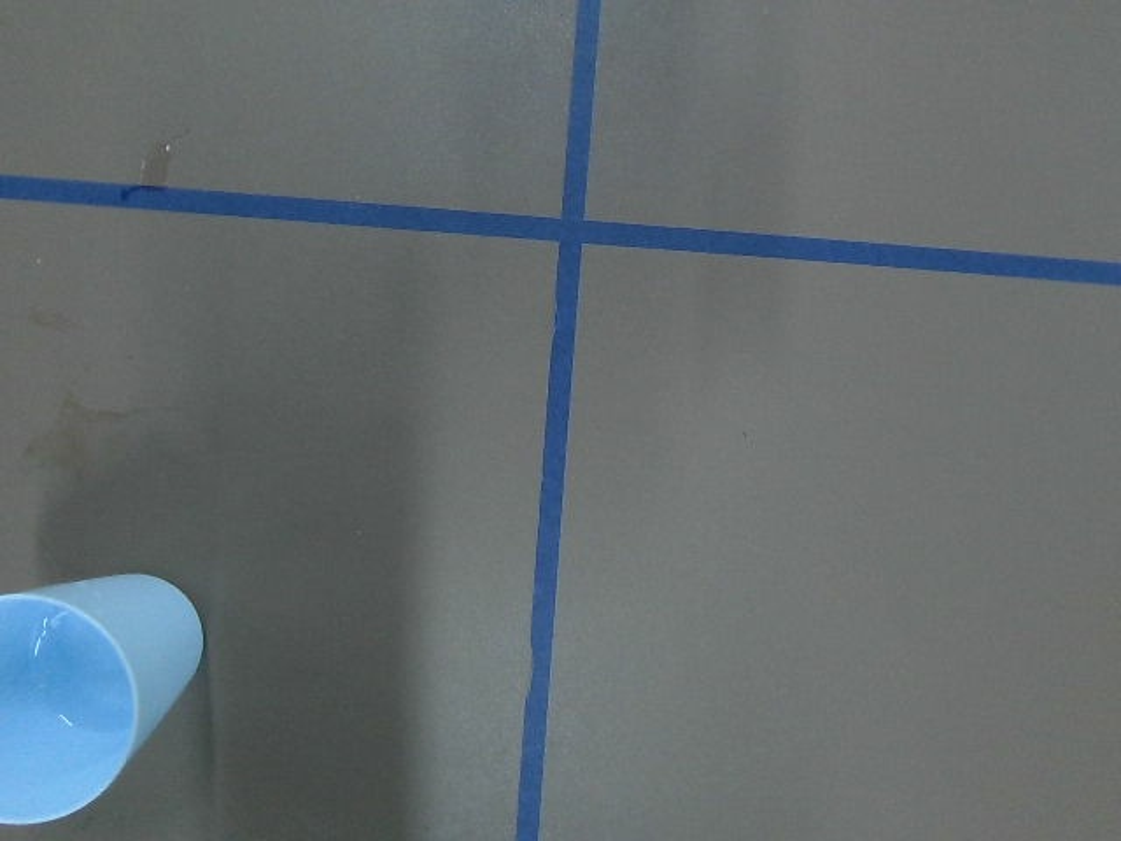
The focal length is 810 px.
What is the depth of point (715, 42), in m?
0.36
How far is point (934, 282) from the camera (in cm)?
36.9
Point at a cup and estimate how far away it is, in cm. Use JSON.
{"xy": [79, 719], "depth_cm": 33.3}
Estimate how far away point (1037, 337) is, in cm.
37.3
